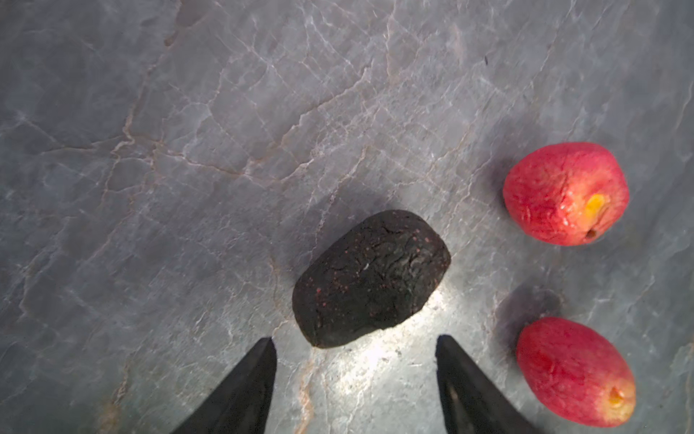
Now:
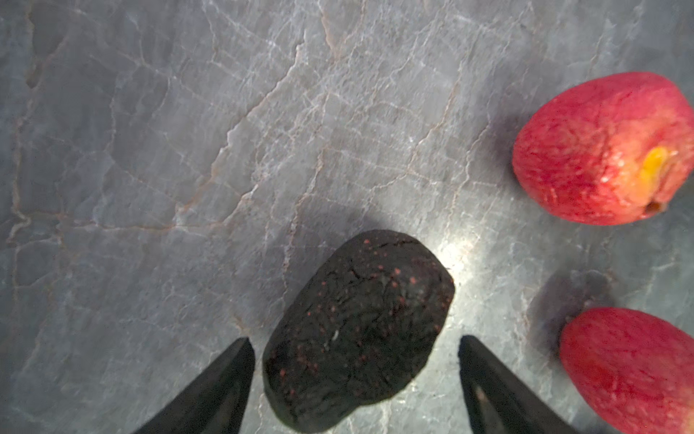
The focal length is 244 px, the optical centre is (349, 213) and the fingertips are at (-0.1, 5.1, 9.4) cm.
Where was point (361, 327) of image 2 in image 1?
[386, 264]
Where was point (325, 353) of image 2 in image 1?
[356, 279]
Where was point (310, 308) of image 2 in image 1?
[348, 248]
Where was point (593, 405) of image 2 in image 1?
[535, 388]
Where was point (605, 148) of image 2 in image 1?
[564, 184]
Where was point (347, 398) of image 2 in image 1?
[364, 316]
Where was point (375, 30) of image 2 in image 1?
[422, 72]
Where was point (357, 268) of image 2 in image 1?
[388, 225]
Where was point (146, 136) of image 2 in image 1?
[240, 102]
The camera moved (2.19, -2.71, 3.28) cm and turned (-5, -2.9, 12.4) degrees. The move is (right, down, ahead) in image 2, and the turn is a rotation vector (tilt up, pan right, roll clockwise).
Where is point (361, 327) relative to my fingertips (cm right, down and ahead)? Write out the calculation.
Match in image 1: (386, 264)
Lens distortion: small
Without the rotation = (386, 264) rotated by (5, 2.9, -12.4) degrees = (406, 232)
Parallax in y = 232 − 327 = -95 px
Pixels from centre = 232 − 213 = 19 px
Depth = (focal length × move down − pixels from centre × move ahead) ÷ parallax = (244 × (-2.71) − 19 × 3.28) ÷ (-95) = (-661.24 − 62.32) ÷ (-95) = -723.56 ÷ (-95) = 7.6 cm
Right of the camera ≈ 0.4 cm
Down from the camera ≈ 3.3 cm
From the fingertips = (right, down, depth) − fingertips = (0.4, 3.3, 7.6) − (-0.1, 5.1, 9.4) = (0.5, -1.8, -1.8) cm
Between the fingers? no
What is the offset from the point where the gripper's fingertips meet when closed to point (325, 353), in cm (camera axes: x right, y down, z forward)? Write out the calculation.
Match in image 1: (356, 279)
Lens distortion: small
Without the rotation = (356, 279) rotated by (5, 2.9, -12.4) degrees = (380, 253)
Parallax in y = 253 − 353 = -100 px
Pixels from centre = 253 − 213 = 40 px
Depth = (focal length × move down − pixels from centre × move ahead) ÷ parallax = (244 × (-2.71) − 40 × 3.28) ÷ (-100) = (-661.24 − 131.2) ÷ (-100) = -792.44 ÷ (-100) = 7.9 cm
Right of the camera ≈ -0.8 cm
Down from the camera ≈ 4.2 cm
From the fingertips = (right, down, depth) − fingertips = (-0.8, 4.2, 7.9) − (-0.1, 5.1, 9.4) = (-0.7, -0.9, -1.5) cm
Between the fingers? maybe
